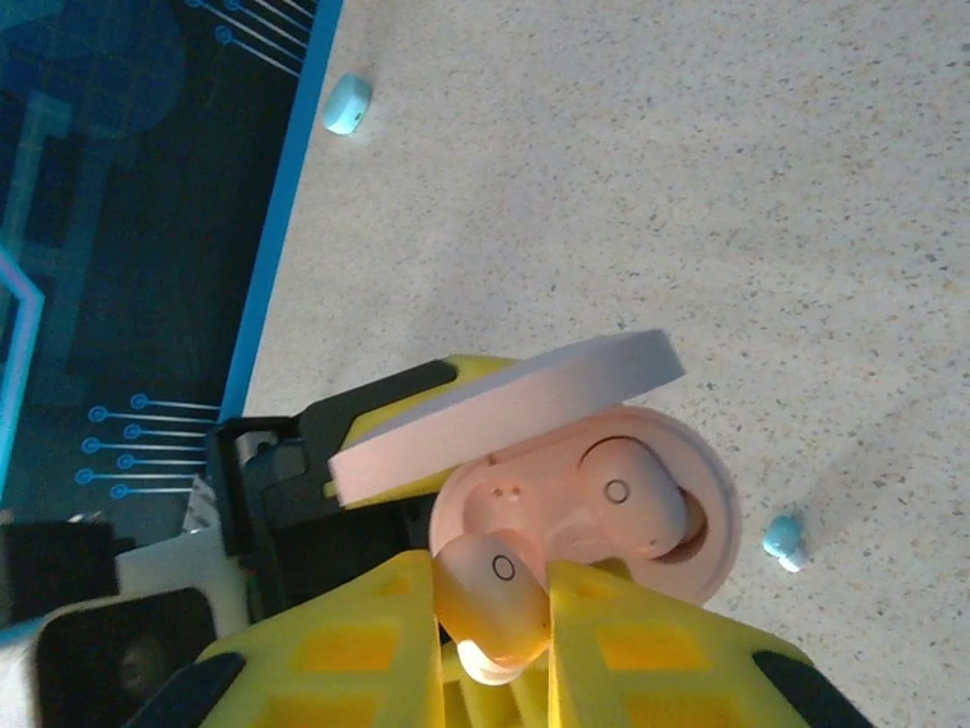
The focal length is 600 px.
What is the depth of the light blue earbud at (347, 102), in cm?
61.0
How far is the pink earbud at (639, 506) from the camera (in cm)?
10.1
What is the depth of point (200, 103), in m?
0.665
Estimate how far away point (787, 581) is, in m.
0.309
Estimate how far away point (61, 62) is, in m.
0.570
